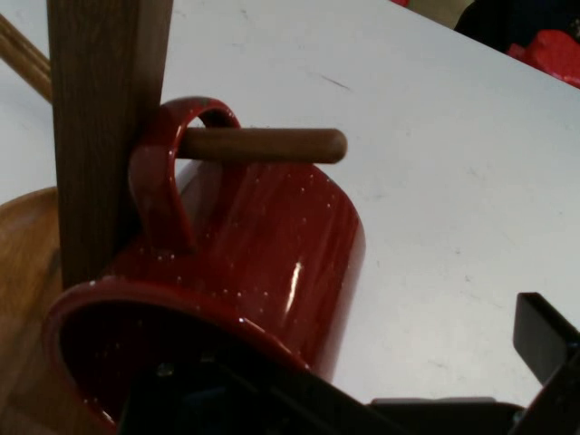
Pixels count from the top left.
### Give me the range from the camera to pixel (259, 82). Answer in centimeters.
~42.3 centimeters

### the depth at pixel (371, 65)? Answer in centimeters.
~48.1 centimeters

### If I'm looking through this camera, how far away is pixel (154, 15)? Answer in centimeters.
~13.4 centimeters

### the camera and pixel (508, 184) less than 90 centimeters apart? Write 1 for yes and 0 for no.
1

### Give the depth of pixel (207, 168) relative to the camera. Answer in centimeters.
~19.2 centimeters

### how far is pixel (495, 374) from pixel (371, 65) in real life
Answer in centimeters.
~28.1 centimeters

